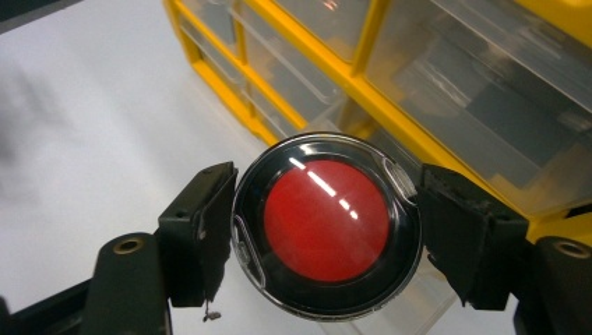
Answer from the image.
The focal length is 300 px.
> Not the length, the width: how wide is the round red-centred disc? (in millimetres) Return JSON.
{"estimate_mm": 33}
